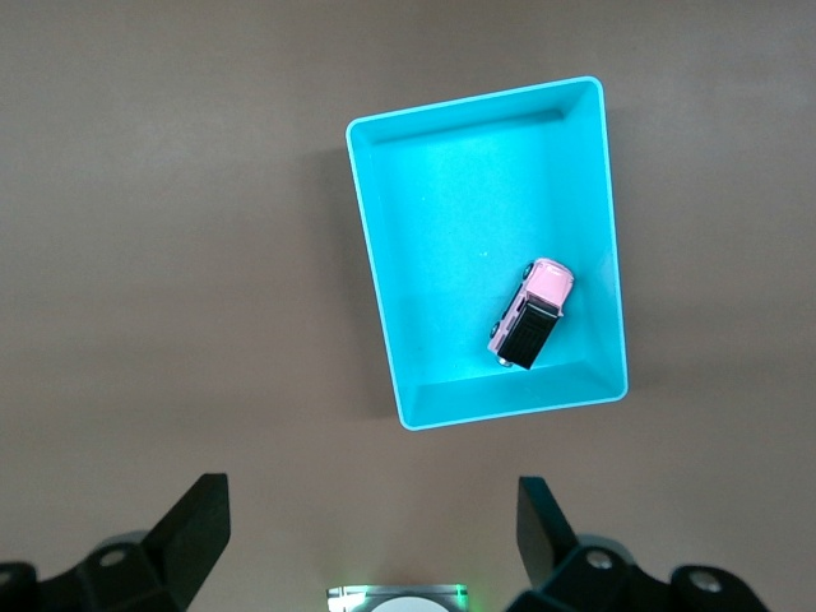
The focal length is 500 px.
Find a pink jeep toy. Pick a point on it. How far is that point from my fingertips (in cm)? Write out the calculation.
Where the fingertips would meet: at (378, 487), depth ≈ 16.4 cm
Pink jeep toy: at (525, 325), depth ≈ 55.3 cm
Forward = object depth − fingertip depth = 55.3 − 16.4 = 38.9 cm
Right of the fingertips ≈ 13.9 cm
Down from the fingertips ≈ -4.0 cm
Distance = √(forward² + right² + down²) = √(38.9² + 13.9² + (-4.0)²) = 41.5 cm
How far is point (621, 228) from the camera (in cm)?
57.5
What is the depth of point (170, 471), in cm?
65.5
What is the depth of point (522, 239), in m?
0.582
